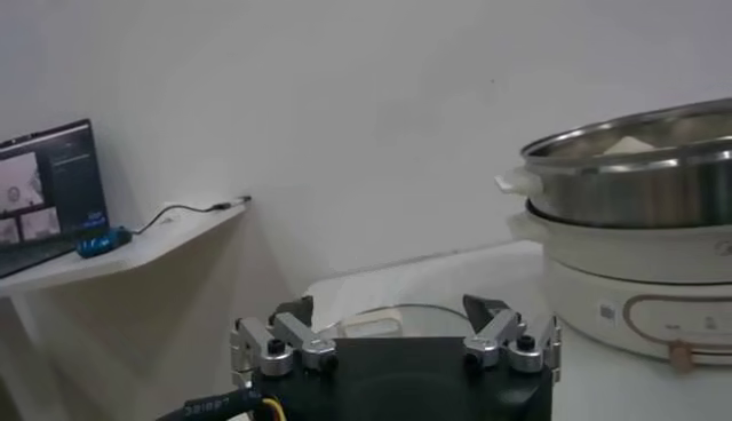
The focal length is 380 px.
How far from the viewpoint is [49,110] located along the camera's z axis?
0.826 meters

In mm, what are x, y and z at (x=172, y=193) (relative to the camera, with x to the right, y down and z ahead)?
(-445, -45, 841)

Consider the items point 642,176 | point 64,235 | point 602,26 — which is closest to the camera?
point 642,176

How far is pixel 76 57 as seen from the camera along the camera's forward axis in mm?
791

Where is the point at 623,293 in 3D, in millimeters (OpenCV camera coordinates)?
(255, 80, 373)

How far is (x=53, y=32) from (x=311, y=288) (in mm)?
766

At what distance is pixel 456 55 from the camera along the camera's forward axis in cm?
71.6

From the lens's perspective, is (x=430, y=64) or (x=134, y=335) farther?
(x=134, y=335)

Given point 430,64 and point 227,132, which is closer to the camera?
point 430,64

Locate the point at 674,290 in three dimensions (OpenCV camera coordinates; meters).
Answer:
(0.282, 0.070, 0.344)

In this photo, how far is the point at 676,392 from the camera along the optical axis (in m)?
0.341

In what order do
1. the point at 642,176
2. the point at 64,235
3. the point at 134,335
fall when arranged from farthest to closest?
the point at 134,335 → the point at 64,235 → the point at 642,176

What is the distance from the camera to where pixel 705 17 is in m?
0.646

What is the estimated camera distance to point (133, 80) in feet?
2.592

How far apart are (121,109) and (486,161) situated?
78.6cm

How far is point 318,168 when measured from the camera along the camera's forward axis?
79.6 centimetres

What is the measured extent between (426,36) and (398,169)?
0.261 m

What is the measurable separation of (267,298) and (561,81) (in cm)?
77.0

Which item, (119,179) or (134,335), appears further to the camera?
(134,335)

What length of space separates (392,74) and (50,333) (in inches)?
42.38

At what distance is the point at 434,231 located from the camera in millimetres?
803

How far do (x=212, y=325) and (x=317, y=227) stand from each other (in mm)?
373

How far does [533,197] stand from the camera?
0.460 metres
